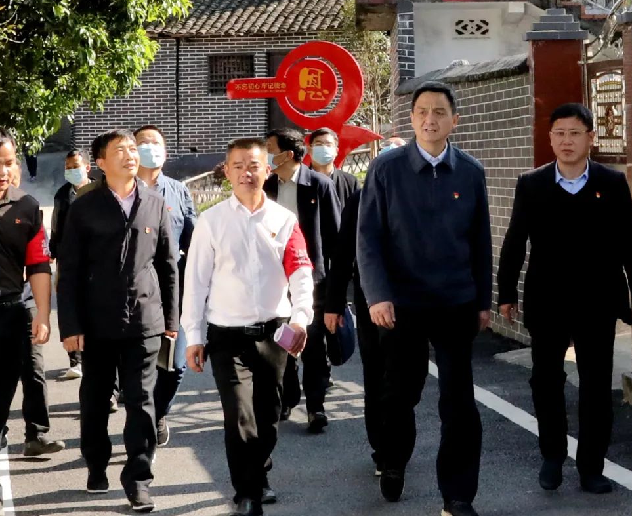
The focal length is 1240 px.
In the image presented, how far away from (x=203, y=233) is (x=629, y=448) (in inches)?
111

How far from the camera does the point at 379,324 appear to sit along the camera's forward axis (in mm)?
5875

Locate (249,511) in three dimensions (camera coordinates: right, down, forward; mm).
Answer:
(-308, 1179, 5779)

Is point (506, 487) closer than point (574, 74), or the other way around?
point (506, 487)

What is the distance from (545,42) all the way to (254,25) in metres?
23.3

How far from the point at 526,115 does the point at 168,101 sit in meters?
24.2

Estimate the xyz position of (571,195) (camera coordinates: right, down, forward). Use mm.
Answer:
(1291, -314, 6256)

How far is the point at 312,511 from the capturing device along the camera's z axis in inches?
237

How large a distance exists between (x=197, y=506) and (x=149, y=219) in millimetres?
1502

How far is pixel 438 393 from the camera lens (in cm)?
902

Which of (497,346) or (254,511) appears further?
(497,346)

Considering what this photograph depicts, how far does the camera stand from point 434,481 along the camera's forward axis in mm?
6496

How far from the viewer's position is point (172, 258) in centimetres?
669

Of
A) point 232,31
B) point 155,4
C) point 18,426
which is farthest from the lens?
point 232,31

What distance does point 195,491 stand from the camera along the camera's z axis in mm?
6531

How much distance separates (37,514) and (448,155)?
2.69 m

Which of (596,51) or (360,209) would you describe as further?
(596,51)

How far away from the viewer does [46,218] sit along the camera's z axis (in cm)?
2863

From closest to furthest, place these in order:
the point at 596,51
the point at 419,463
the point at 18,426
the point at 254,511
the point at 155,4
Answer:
the point at 254,511 < the point at 419,463 < the point at 18,426 < the point at 596,51 < the point at 155,4

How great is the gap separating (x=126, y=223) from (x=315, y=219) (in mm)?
1959

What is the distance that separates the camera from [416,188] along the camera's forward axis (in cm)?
585

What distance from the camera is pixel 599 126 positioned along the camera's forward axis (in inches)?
394

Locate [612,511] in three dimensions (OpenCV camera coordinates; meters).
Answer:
(1.37, 1.17, 5.75)
